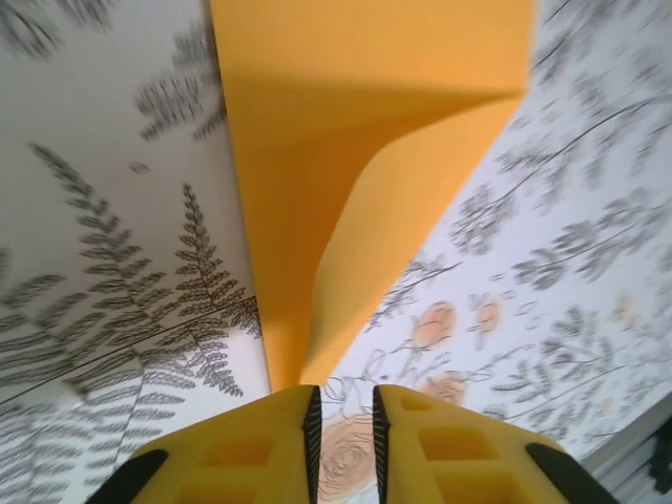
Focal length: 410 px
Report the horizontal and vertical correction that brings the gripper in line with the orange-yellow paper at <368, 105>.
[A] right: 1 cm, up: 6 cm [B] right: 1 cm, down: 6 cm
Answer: A
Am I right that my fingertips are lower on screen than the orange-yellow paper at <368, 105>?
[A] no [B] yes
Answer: B
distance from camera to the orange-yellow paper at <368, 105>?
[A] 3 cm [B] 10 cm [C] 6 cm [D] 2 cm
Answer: B
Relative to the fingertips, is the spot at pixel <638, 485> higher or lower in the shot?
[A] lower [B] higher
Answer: A
